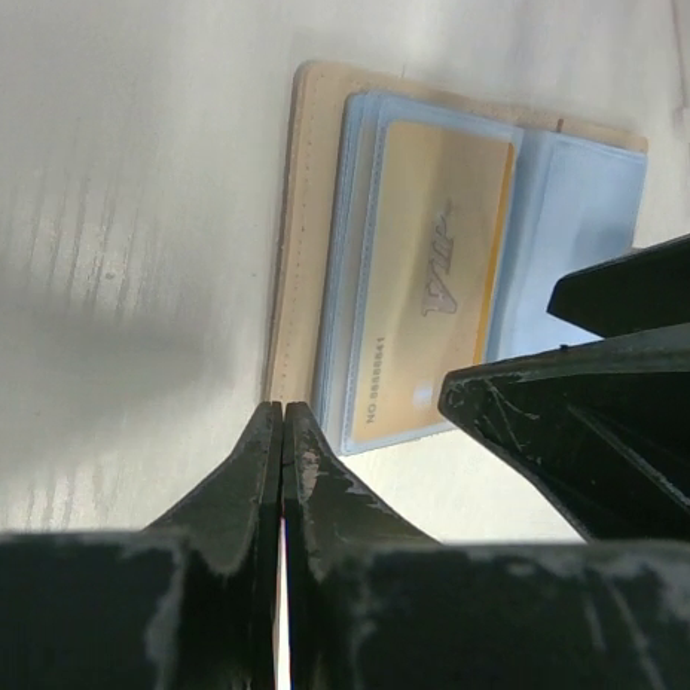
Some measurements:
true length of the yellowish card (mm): 89
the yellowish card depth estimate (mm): 180
